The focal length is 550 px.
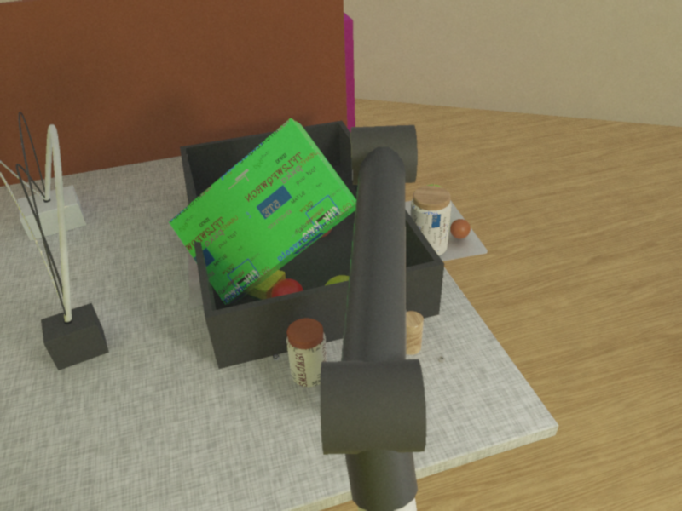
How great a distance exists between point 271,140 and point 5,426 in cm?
62.0

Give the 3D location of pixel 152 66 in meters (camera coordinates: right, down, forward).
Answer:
(-0.466, -0.466, 1.359)

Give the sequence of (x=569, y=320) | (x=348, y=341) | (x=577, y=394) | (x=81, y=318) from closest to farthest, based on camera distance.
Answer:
(x=348, y=341), (x=81, y=318), (x=577, y=394), (x=569, y=320)

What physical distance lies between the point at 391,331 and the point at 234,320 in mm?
490

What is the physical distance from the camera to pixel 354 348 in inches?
16.26

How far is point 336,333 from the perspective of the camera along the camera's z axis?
3.119 ft

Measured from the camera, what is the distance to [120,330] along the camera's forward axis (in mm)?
1000

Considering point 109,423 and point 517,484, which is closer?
point 109,423

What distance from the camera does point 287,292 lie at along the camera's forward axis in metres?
0.972

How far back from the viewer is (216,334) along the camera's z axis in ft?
2.860

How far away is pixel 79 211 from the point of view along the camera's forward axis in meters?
1.242

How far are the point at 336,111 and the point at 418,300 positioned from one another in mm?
802

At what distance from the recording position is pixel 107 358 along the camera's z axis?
3.105 ft

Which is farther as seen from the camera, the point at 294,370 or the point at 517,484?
the point at 517,484

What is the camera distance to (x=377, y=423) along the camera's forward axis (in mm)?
369

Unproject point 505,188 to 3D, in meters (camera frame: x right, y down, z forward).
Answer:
(0.783, -0.319, 2.625)

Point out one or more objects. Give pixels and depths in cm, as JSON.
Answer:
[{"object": "jar", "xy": [432, 215], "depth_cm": 105.5}, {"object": "cylinder", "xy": [413, 332], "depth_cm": 89.3}, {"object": "box", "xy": [264, 211], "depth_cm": 96.7}]

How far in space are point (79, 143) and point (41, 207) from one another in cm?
26.7
